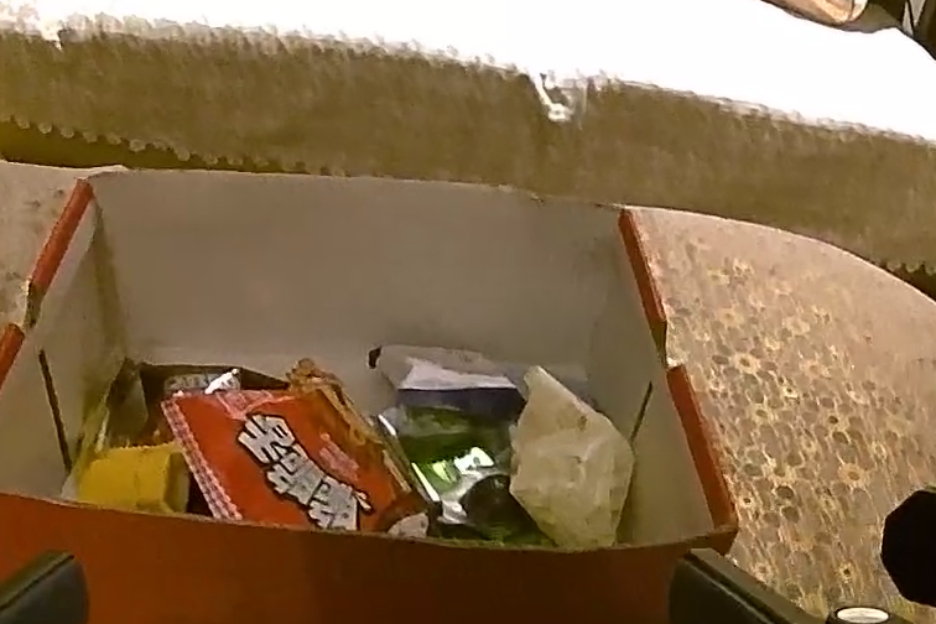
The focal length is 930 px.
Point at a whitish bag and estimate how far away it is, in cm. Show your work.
Location: (571, 456)
Edge pixels: (510, 450), (632, 474)
Size in the image = √((632 - 510)² + (474 - 450)²) = 124 px
Actual size ≈ 5.4 cm
Depth = focal length · actual size / size in the image = 930 · 5.4 / 124 = 40.5 cm
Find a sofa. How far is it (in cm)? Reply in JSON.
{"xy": [391, 47], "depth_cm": 104.6}
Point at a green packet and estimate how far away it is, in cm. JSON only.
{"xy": [453, 468], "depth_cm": 41.6}
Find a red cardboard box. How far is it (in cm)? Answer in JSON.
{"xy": [317, 592], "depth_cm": 30.5}
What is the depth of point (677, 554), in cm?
28.8
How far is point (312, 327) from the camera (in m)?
0.491
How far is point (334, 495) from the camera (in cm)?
37.2
